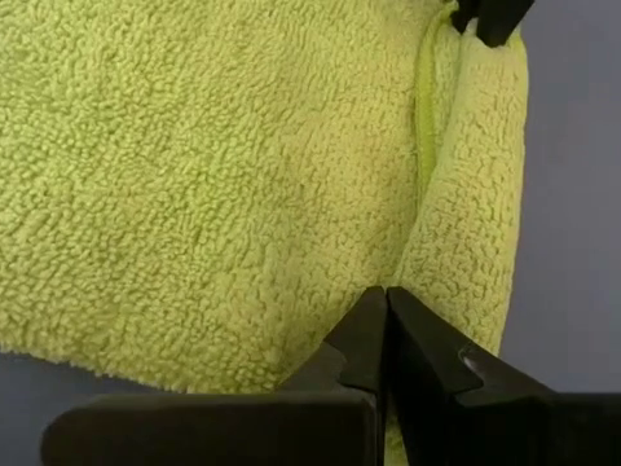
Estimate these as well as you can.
How far away does the surface at x=289, y=303 sit from the point where this was shot, in cm? 9.5 cm
Which object lies further away from the lens, the surface at x=117, y=236 or the surface at x=250, y=31? the surface at x=250, y=31
Please compute the straight-line distance between the surface at x=348, y=379 and the surface at x=396, y=155. I need it in cm. 7.7 cm
Camera-to-surface at x=396, y=155 range, in cm? 12.1 cm
Guess how far the surface at x=145, y=250 is from the lens. I need it in cm. 8.9 cm
